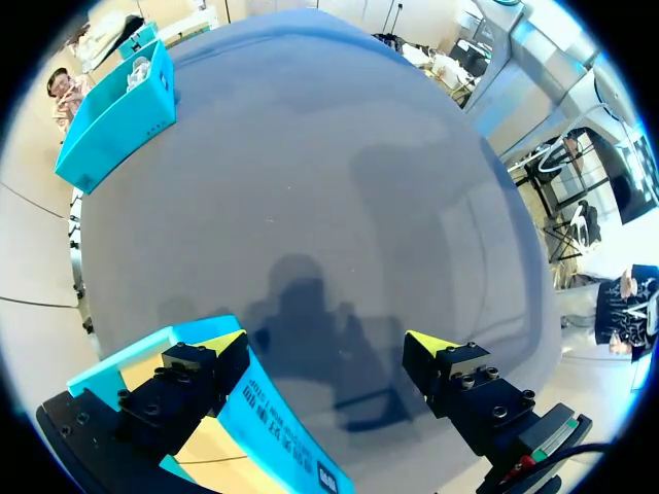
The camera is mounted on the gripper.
| farthest of the spot at x=350, y=389 and the box wall at pixel x=283, y=431 | The spot at x=350, y=389. |
| camera distance the spot at x=486, y=135 minus the spot at x=425, y=256 | 0.27 metres. |
| dist the box wall at pixel x=283, y=431 to the spot at x=251, y=291 | 0.18 metres. |
| nearer of the spot at x=251, y=291 and the spot at x=188, y=109 | The spot at x=251, y=291. |
| the spot at x=279, y=182 depth | 0.30 metres. |
| the spot at x=496, y=247 range from camera | 0.32 metres. |
